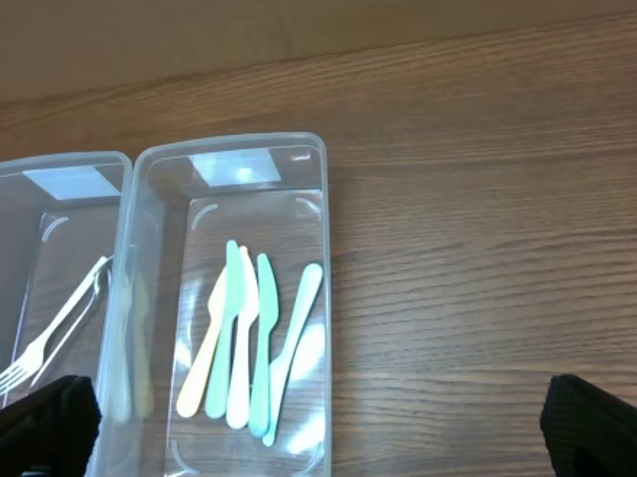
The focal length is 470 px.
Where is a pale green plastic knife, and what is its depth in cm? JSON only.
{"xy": [219, 379], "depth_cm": 45.5}
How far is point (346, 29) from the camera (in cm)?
54.9
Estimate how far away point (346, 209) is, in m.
0.505
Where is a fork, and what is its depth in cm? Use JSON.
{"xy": [29, 363], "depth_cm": 49.7}
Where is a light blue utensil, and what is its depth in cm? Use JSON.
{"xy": [312, 274], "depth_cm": 47.5}
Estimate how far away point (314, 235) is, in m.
0.497
